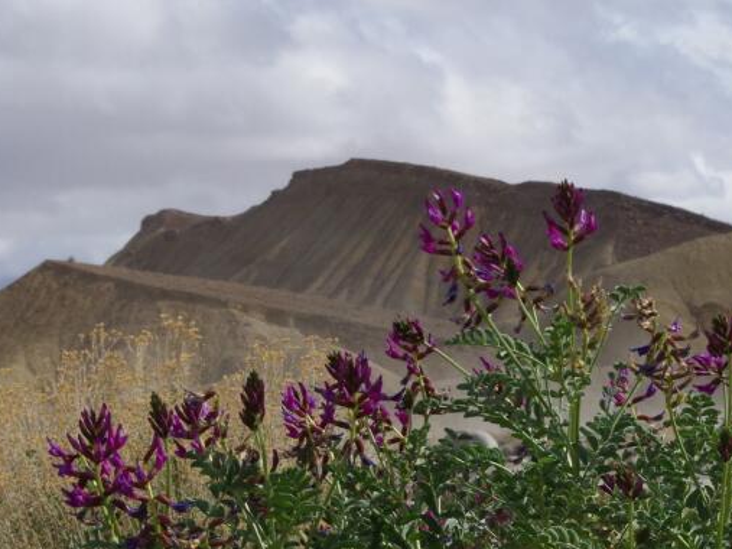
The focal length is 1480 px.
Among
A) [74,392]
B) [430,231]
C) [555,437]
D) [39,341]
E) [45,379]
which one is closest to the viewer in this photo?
[555,437]

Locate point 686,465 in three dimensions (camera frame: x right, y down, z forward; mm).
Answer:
(670, 400, 3059)

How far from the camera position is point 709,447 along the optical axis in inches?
125

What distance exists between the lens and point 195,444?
3.18 meters

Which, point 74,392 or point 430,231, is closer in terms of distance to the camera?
point 430,231

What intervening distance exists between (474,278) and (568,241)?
0.75ft

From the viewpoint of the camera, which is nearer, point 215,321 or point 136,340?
point 136,340

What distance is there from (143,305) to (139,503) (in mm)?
50464

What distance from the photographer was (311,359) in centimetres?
1231

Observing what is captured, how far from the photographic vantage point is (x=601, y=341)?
3127 mm

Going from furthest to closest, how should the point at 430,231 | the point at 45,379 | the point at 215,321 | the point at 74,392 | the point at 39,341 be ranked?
the point at 39,341
the point at 215,321
the point at 45,379
the point at 74,392
the point at 430,231

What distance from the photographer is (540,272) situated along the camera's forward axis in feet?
247

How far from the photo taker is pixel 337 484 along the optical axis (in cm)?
328

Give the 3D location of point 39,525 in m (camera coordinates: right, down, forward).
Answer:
(-1.74, 1.34, 8.01)

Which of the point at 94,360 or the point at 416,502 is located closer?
the point at 416,502

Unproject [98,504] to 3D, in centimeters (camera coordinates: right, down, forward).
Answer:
(-58, 51, 329)

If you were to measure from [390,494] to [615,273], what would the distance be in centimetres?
5882

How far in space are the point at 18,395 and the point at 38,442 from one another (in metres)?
1.65

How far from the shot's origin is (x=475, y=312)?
3230 mm

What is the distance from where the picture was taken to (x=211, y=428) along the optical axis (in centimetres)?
338

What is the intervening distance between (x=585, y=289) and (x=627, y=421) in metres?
0.59

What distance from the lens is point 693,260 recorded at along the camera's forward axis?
62.7 metres

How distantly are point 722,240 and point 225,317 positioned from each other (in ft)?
94.5
